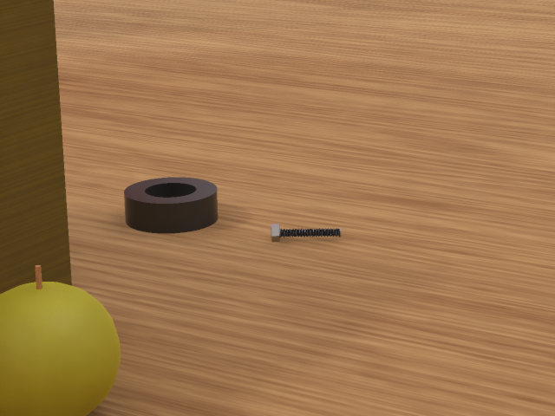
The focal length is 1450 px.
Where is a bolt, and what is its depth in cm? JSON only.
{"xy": [303, 232], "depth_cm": 85.7}
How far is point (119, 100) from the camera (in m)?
1.227
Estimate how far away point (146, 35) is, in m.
1.512
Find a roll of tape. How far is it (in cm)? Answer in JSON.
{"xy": [171, 204], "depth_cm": 87.2}
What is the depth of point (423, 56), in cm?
138.0
